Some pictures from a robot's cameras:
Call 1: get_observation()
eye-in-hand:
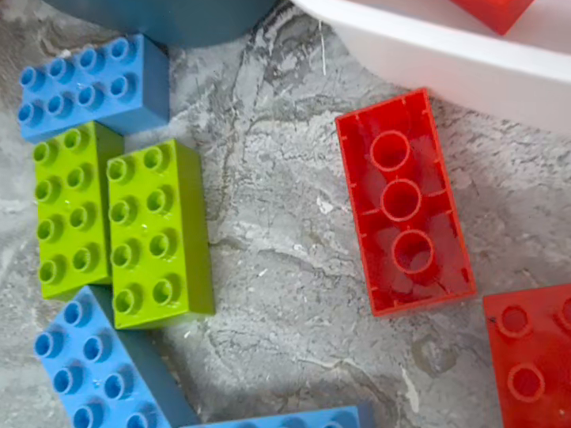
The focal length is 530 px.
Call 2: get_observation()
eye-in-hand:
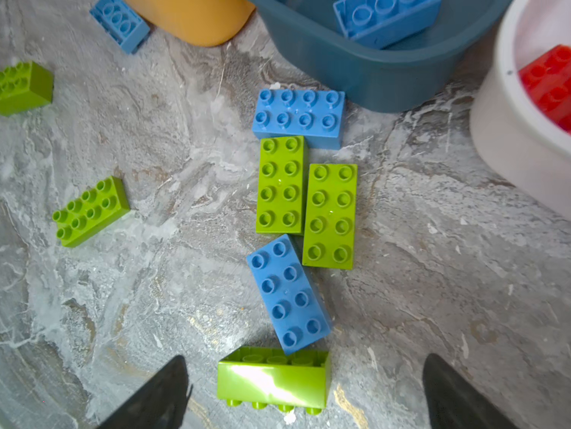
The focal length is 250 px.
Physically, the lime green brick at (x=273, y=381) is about 0.065 m in length.
